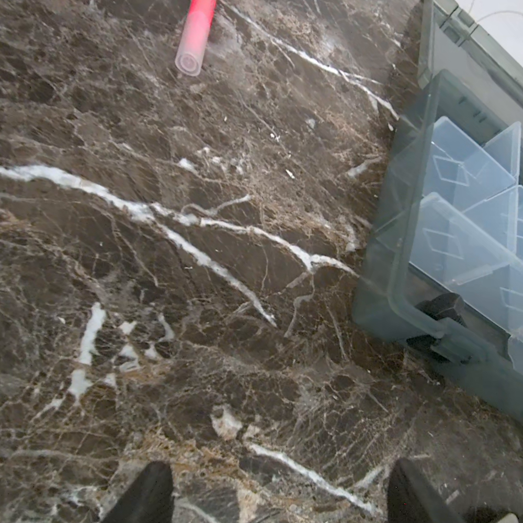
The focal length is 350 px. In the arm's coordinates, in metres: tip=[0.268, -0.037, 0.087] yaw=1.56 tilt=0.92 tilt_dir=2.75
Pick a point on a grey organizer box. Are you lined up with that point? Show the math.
Grey organizer box: pixel (486, 344)
Where the gripper would land if it went straight down: (197, 460)
Gap right in the image ~ 0.145 m
Gap up in the image ~ 0.052 m
Image right, in the arm's axes = (cos(yaw), sin(yaw)) = (cos(1.56), sin(1.56)) = (0.011, 1.000)
Image up, in the arm's axes = (-sin(yaw), cos(yaw)) = (-1.000, 0.011)
Move = gap right * image right + gap up * image up = 0.145 * (0.011, 1.000) + 0.052 * (-1.000, 0.011) = (-0.050, 0.146) m
Goal = tip + move = (0.268, -0.037) + (-0.050, 0.146) = (0.218, 0.109) m
Distance to move = sqrt((-0.050)**2 + 0.146**2) = 0.154 m
Lined up (within 0.02 m)? 0.154 >= 0.02, so no
